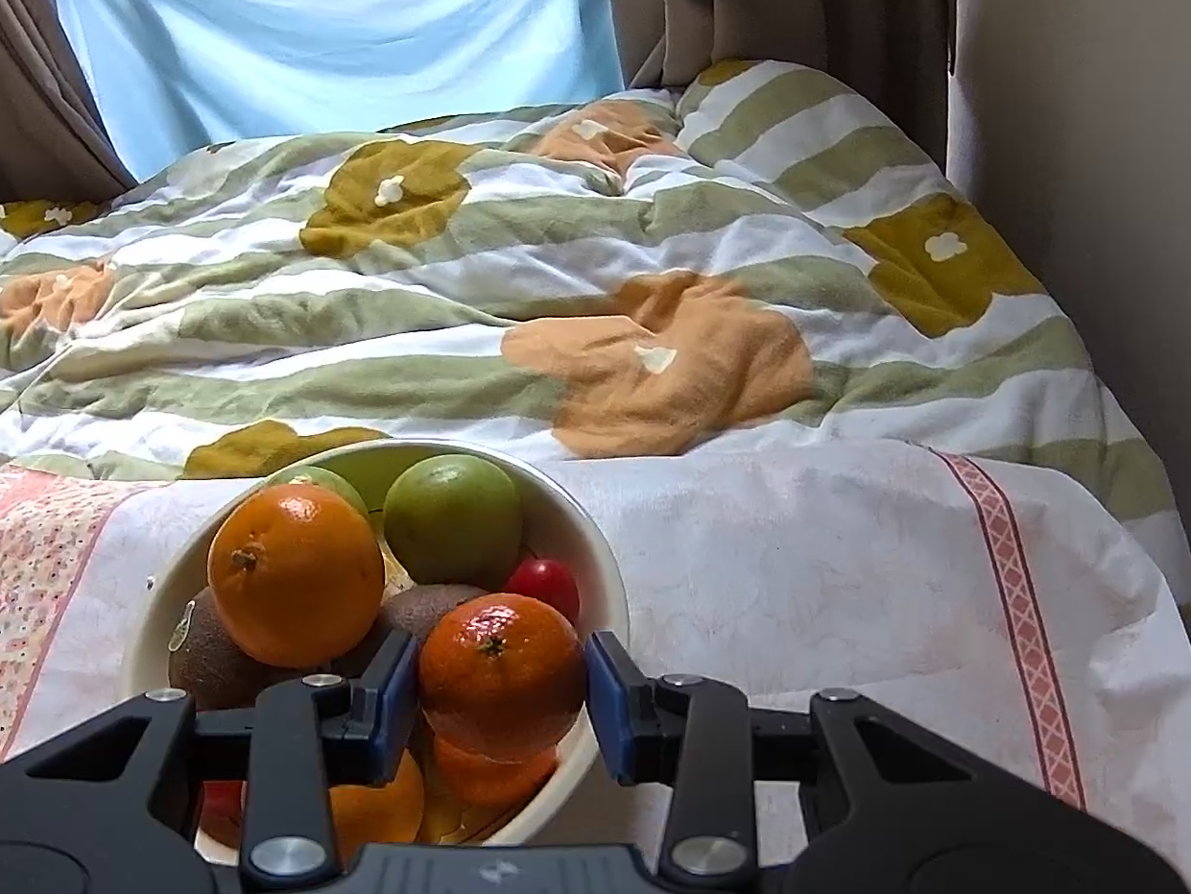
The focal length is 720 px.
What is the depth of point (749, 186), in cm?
76.3
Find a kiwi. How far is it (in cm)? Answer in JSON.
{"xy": [205, 662], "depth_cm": 24.3}
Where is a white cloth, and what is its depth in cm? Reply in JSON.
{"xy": [792, 570], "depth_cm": 27.3}
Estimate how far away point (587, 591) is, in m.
0.254
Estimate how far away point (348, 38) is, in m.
1.245
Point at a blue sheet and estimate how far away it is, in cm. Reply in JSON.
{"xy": [232, 12], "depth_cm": 119.7}
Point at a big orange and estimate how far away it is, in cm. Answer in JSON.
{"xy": [296, 562], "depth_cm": 21.3}
